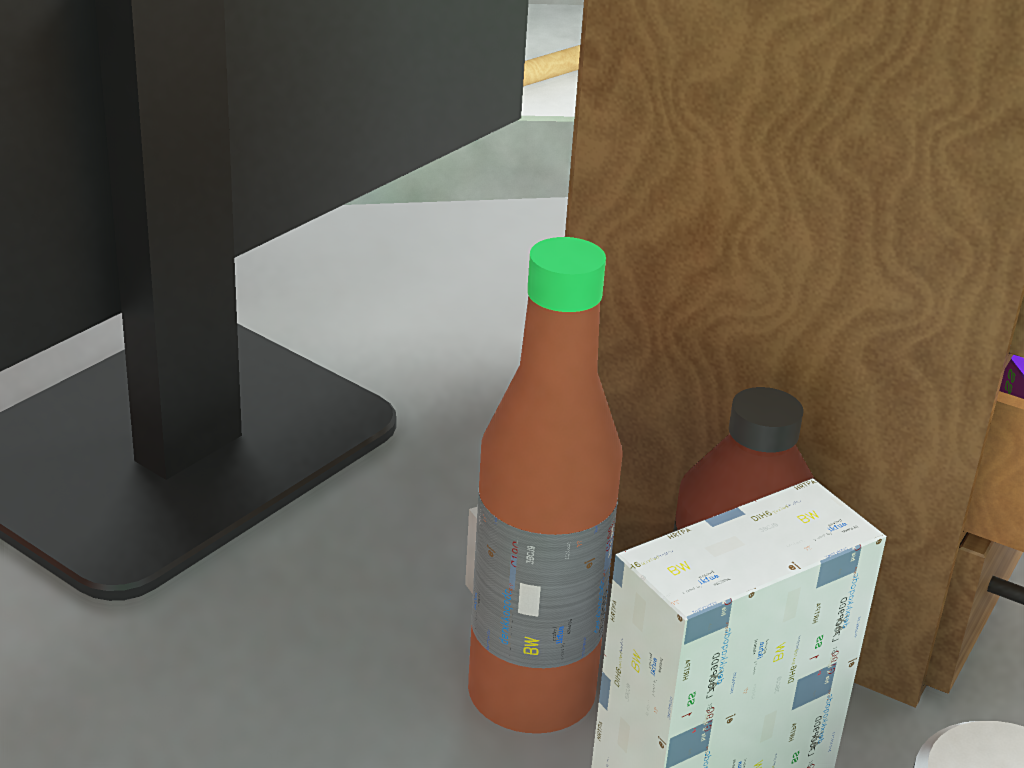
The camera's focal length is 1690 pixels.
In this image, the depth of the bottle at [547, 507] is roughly 69.5 cm.
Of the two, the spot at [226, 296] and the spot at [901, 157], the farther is the spot at [226, 296].
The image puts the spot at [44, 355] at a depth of 100.3 cm.
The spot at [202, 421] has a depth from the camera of 89.8 cm.
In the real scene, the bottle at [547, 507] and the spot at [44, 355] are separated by 43.0 cm, point to point.
